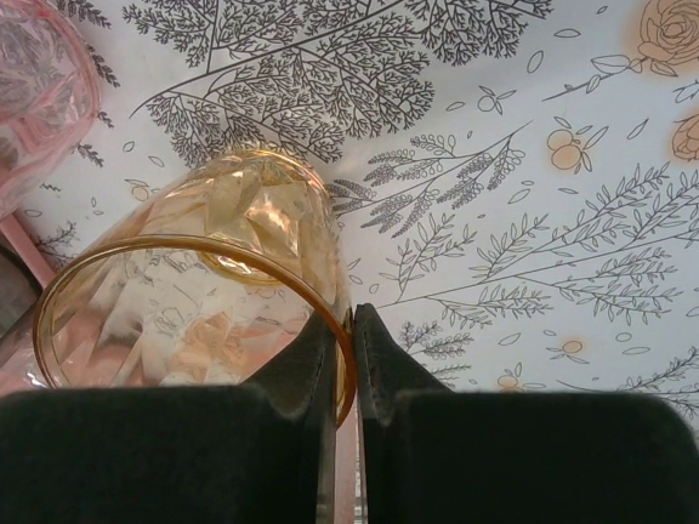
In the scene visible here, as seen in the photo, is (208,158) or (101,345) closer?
(101,345)

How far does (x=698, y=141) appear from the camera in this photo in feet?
0.538

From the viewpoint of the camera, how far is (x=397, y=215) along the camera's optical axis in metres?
0.198

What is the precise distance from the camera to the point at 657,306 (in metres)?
0.206

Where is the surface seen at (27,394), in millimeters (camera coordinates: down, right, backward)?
(10, -24, -36)

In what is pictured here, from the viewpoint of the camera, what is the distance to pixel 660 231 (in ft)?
0.609

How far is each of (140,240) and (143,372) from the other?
0.058 metres

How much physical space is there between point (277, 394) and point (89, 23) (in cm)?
16.4

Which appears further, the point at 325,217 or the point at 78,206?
the point at 78,206

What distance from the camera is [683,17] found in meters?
0.144

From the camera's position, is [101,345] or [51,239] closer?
[101,345]

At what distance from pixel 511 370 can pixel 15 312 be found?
0.781 ft

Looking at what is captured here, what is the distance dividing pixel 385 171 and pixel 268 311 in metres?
0.071

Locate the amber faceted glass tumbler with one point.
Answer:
[195, 266]

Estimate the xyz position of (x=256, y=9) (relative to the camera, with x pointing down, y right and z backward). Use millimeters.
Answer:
(-86, -31, -159)

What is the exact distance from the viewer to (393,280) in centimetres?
21.7

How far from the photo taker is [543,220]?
0.622 feet

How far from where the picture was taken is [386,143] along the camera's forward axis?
0.592 ft
